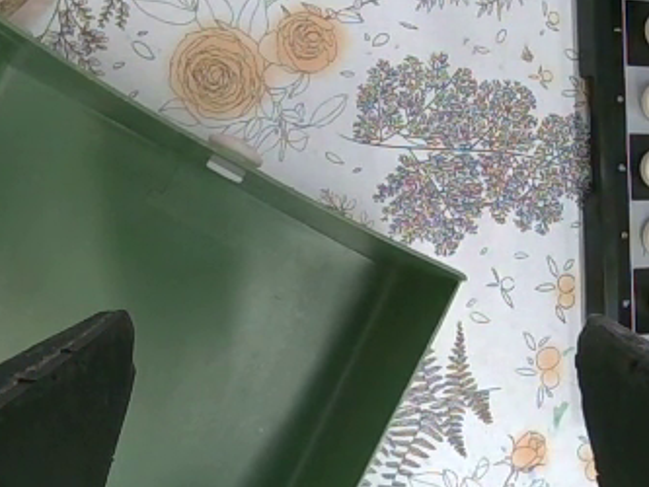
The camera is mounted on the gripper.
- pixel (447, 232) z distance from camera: 341 mm
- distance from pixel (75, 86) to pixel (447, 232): 167 mm
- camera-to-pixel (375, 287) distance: 330 mm
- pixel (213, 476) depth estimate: 314 mm
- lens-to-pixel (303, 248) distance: 322 mm
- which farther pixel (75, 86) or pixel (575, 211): pixel (575, 211)
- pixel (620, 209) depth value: 347 mm
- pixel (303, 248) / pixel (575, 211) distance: 136 mm
